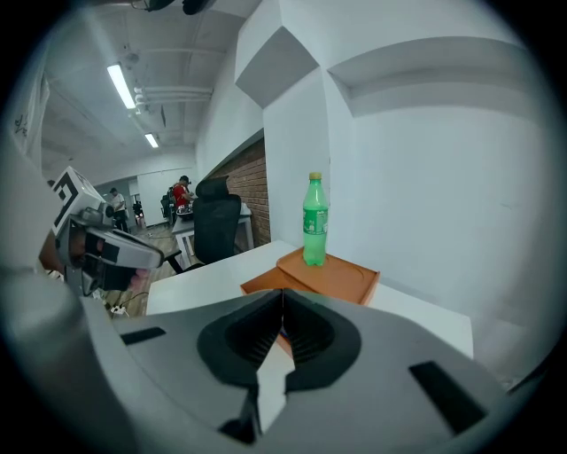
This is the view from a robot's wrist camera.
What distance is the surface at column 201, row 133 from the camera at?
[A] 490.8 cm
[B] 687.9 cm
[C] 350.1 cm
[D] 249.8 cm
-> [D] 249.8 cm
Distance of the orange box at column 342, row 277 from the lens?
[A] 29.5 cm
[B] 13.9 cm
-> [A] 29.5 cm
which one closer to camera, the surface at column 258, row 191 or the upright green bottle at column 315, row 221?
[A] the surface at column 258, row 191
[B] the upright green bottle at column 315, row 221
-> [B] the upright green bottle at column 315, row 221
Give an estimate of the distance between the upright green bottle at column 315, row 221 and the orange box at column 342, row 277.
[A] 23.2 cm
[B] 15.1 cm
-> [B] 15.1 cm
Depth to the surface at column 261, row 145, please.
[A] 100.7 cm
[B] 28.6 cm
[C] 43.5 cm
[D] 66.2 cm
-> [A] 100.7 cm
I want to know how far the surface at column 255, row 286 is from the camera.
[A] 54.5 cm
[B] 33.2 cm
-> [B] 33.2 cm
